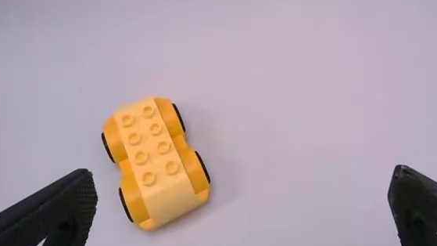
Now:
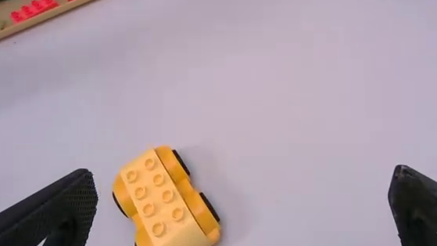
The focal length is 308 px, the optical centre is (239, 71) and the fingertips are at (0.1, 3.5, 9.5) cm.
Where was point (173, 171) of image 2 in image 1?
[171, 124]
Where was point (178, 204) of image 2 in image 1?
[173, 158]
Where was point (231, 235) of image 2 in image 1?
[219, 198]
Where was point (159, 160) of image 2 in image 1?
[158, 111]
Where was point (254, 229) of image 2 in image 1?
[243, 197]
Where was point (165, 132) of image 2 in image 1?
[164, 84]
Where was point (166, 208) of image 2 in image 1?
[160, 159]
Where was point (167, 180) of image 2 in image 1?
[164, 132]
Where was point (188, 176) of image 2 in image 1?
[184, 133]
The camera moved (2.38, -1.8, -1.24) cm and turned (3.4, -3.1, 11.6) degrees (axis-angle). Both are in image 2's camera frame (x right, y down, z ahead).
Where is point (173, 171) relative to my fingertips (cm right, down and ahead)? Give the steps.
Same point in image 1: (171, 124)
Lens distortion: small
Without the rotation = (171, 124) rotated by (-3.4, 3.1, -11.6) degrees = (201, 153)
Parallax in x = 201 − 173 = 28 px
Pixels from centre = 201 − 239 = -38 px
Depth = (focal length × move right − pixels from centre × move ahead) ÷ parallax = (308 × 2.38 − (-38) × (-1.24)) ÷ 28 = (733.04 − 47.12) ÷ 28 = 685.92 ÷ 28 = 24.5 cm
Right of the camera = (x − centre x) × depth ÷ focal length = (173 − 239) × 24.5 ÷ 308 = -5.2 cm
Down from the camera = (y − centre y) × depth ÷ focal length = (171 − 71) × 24.5 ÷ 308 = 8.0 cm
Offset = (right, down, depth) − fingertips = (-5.2, 8.0, 24.5) − (0.1, 3.5, 9.5) = (-5.3, 4.5, 15.0) cm
Between the fingers? no
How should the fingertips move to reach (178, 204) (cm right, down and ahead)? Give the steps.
Same point in image 1: (173, 158)
Lens distortion: small
Without the rotation = (173, 158) rotated by (-3.4, 3.1, -11.6) degrees = (210, 187)
Parallax in x = 210 − 178 = 32 px
Pixels from centre = 210 − 239 = -29 px
Depth = (focal length × move right − pixels from centre × move ahead) ÷ parallax = (308 × 2.38 − (-29) × (-1.24)) ÷ 32 = (733.04 − 35.96) ÷ 32 = 697.08 ÷ 32 = 21.8 cm
Right of the camera = (x − centre x) × depth ÷ focal length = (178 − 239) × 21.8 ÷ 308 = -4.3 cm
Down from the camera = (y − centre y) × depth ÷ focal length = (204 − 71) × 21.8 ÷ 308 = 9.4 cm
Offset = (right, down, depth) − fingertips = (-4.3, 9.4, 21.8) − (0.1, 3.5, 9.5) = (-4.4, 5.9, 12.3) cm
Between the fingers? no
